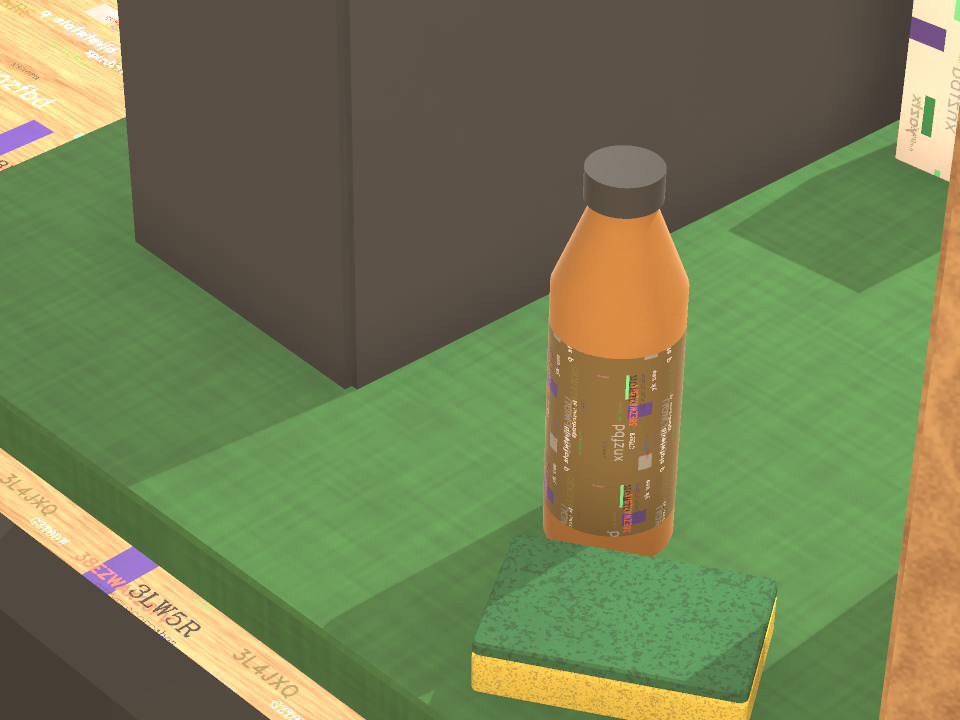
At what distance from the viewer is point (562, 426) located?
1.03 m

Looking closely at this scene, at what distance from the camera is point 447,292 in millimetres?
1159

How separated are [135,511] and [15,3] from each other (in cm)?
200.0

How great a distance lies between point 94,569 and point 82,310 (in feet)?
3.41

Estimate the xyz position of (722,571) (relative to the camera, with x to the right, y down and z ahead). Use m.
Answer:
(0.091, 0.080, 1.013)

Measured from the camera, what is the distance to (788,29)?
4.071 feet

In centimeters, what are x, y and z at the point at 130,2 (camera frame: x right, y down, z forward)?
(-15.1, -15.4, 115.9)

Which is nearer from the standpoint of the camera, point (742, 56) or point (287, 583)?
point (287, 583)

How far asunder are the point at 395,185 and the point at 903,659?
1.155ft

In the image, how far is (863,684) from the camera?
1000mm

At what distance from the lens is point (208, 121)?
114.8cm

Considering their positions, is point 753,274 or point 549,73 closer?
point 549,73

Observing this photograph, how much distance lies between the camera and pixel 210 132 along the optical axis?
3.773ft

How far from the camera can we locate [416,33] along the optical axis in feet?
3.52

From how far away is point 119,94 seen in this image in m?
2.84

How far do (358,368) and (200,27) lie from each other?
0.518 feet

